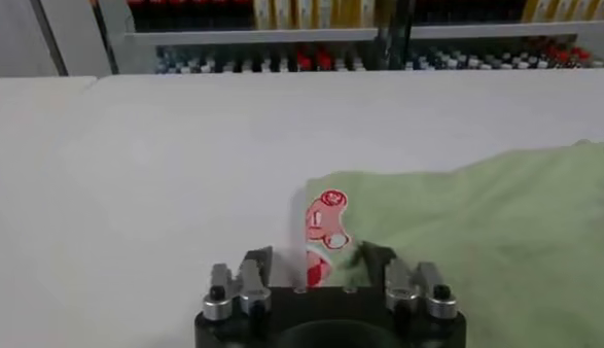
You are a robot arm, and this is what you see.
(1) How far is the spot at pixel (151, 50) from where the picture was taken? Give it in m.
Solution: roughly 1.393m
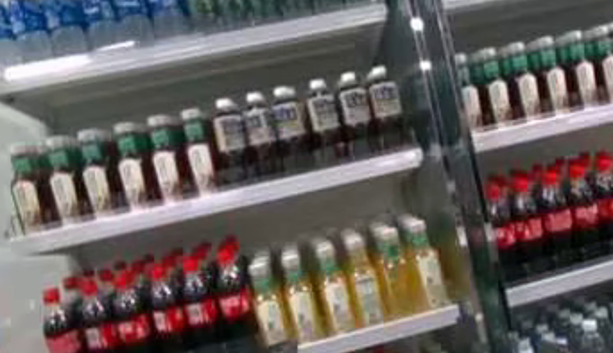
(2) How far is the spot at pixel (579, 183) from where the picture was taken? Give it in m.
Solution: roughly 1.334m
